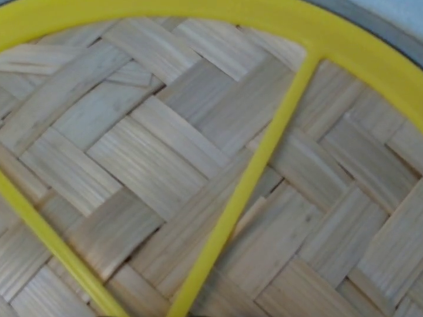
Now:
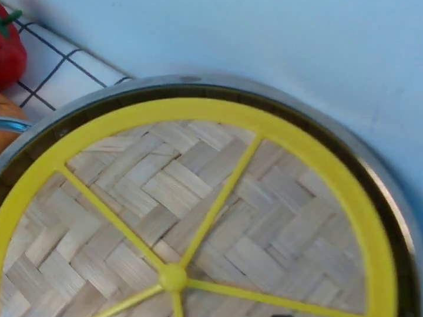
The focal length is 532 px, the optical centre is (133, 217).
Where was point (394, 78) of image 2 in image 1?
out of view
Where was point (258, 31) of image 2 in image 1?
out of view
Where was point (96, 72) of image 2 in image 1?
out of view
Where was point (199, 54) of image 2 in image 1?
out of view
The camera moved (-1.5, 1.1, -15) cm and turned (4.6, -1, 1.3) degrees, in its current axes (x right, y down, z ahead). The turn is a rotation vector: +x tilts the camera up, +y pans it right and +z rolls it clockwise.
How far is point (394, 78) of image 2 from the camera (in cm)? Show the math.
In image 1: out of view, so can't triangulate
Depth ≈ 23.7 cm
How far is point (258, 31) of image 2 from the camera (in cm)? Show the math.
In image 1: out of view, so can't triangulate
Depth ≈ 26.4 cm
